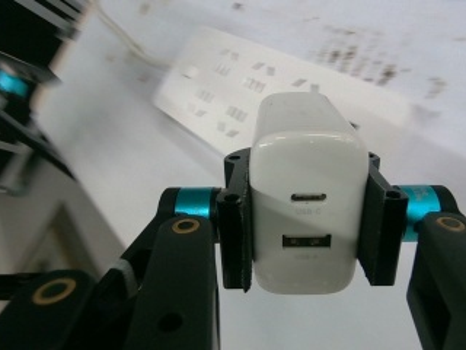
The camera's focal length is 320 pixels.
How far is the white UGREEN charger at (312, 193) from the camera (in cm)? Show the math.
Physical span ≈ 3.1 cm
Edge pixels: (252, 193), (363, 193)
Apparent span = 363 - 252 = 111 px
Distance = focal length · physical span / apparent span = 320 · 3.1 / 111 = 8.9 cm
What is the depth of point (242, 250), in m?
0.083
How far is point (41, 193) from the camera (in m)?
1.816
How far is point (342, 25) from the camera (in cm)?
24.5
